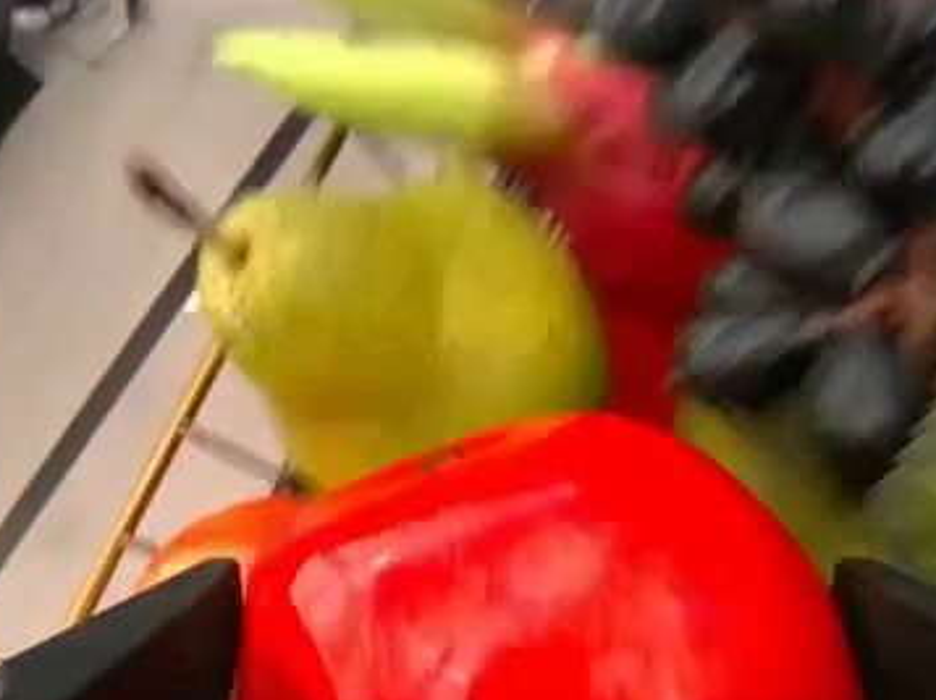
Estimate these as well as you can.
To end up at the red apple at x=559, y=672, should the yellow-green pear at x=386, y=310 be nudged left or right?

right

As seen in this image, should the gripper go up or down to move away from the yellow-green pear at x=386, y=310?

down

Would carrying the red apple at x=559, y=672 to the yellow-green pear at x=386, y=310 move it farther from the camera or closer to the camera?

farther

In this photo, which way must the red apple at x=559, y=672 travel vertically to reach the yellow-green pear at x=386, y=310: up or down?

up

